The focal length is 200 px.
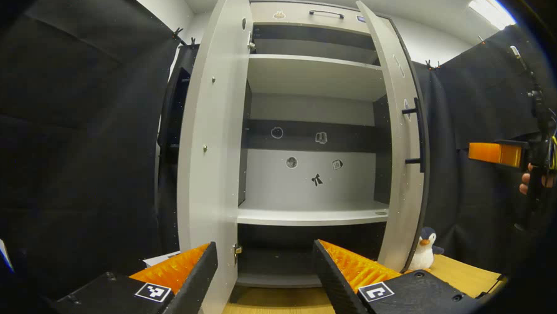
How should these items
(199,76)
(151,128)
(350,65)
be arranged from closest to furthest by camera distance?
(199,76), (350,65), (151,128)

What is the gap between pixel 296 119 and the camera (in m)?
0.71

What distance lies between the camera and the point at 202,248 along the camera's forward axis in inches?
5.19

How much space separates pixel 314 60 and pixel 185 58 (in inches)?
36.20

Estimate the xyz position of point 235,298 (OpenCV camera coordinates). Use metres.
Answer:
(-0.117, 0.474, 0.437)

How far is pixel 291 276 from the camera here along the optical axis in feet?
1.43

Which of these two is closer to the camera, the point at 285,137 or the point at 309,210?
the point at 309,210

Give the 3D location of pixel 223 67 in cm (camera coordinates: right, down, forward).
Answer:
(-8.3, -15.8, 27.2)

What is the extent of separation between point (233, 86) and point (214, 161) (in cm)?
17.5

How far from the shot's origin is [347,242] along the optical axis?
0.68 m

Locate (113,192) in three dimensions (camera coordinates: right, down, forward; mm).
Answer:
(-678, 170, 605)

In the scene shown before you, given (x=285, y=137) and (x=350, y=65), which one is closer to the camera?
(x=350, y=65)

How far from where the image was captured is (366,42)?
0.55 meters

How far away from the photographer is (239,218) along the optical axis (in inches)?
16.76

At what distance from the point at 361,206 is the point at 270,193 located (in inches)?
12.84

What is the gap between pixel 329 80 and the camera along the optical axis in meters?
0.59

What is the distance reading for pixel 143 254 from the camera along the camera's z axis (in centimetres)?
70.9

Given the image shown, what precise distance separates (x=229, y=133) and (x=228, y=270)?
31.1 cm

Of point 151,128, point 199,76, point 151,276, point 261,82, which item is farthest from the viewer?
point 151,128

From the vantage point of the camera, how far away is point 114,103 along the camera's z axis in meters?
0.59

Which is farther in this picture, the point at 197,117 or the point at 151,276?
the point at 197,117

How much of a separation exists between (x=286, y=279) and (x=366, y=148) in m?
0.58

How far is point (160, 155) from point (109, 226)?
485mm
